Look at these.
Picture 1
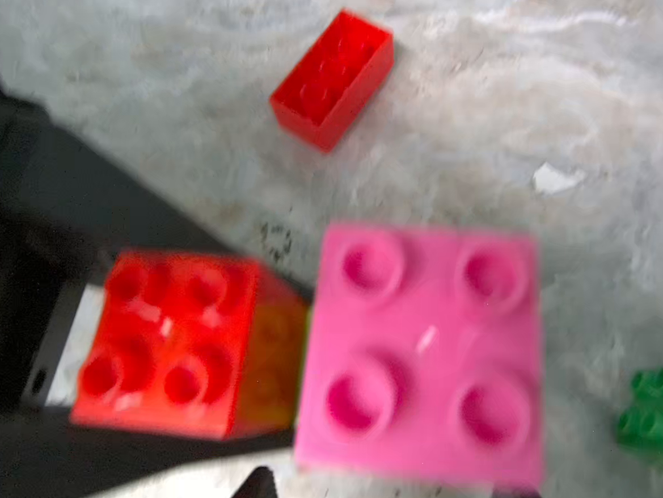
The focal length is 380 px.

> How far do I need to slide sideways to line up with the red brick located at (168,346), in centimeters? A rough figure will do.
left by 4
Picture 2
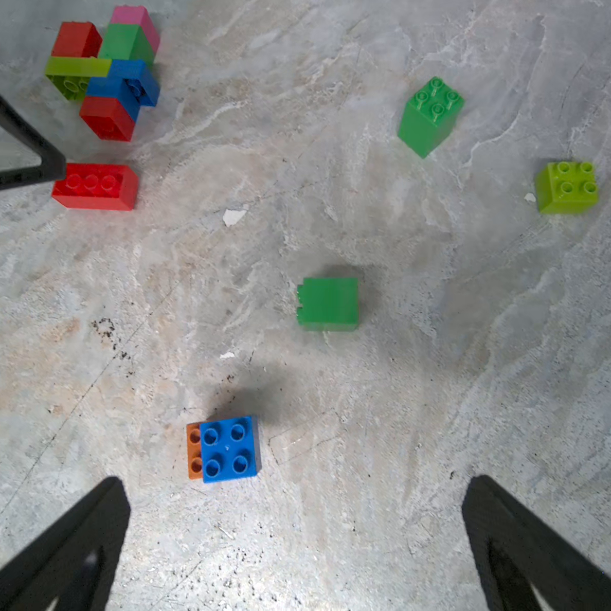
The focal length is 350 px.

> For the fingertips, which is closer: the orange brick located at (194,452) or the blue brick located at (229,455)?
blue brick
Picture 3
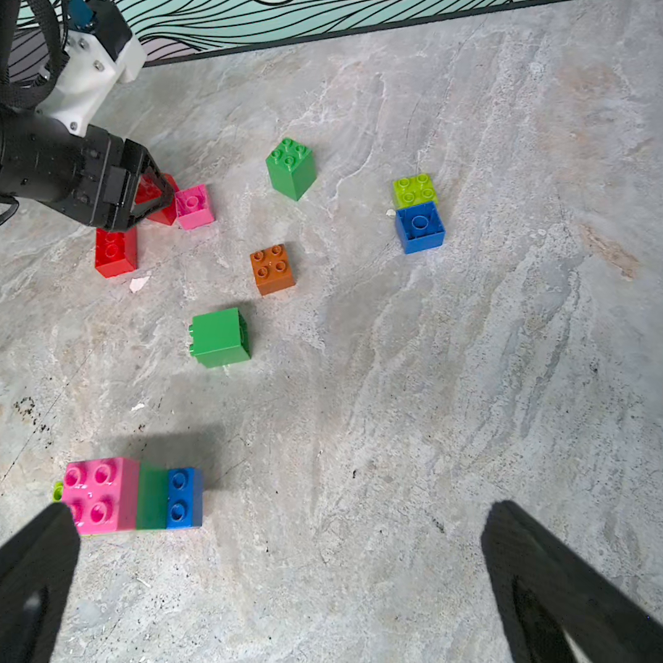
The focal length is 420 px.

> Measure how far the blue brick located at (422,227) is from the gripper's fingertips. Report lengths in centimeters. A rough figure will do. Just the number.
31
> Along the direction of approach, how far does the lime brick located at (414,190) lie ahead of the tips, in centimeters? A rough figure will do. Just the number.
31
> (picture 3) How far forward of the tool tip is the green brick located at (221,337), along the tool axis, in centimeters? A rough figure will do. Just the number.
22
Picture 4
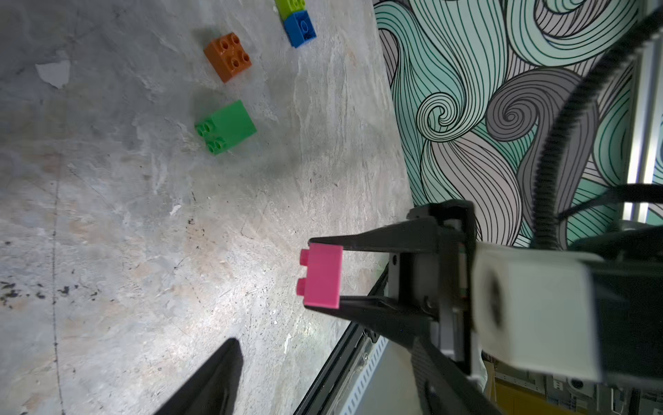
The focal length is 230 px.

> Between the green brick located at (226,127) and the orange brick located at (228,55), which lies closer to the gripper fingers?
green brick
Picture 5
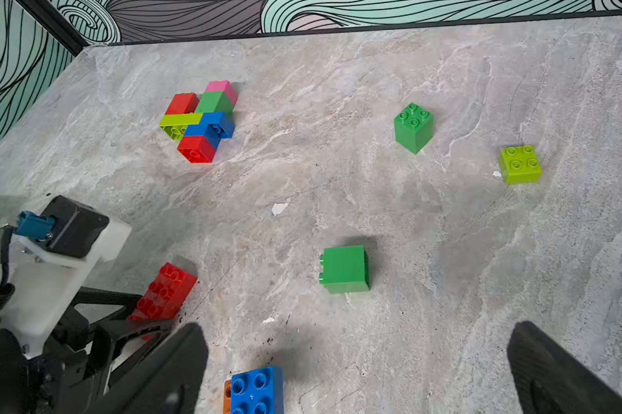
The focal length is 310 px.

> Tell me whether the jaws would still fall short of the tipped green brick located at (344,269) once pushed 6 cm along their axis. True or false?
True
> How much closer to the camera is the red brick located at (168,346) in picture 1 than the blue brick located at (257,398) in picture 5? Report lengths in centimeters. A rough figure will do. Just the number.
15
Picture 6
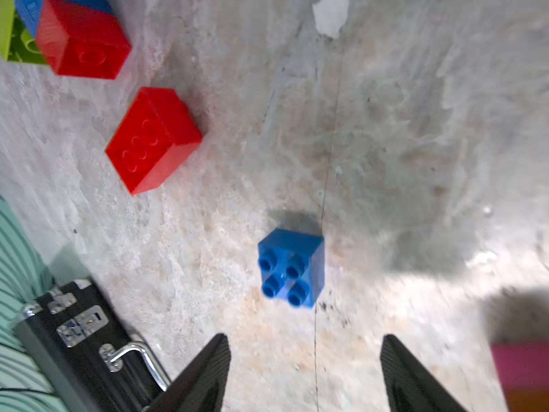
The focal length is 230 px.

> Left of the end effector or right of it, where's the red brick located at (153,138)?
left
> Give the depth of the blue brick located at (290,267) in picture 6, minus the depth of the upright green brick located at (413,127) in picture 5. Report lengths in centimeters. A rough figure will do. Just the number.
-23
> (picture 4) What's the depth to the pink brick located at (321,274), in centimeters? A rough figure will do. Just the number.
14
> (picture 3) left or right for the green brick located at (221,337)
left
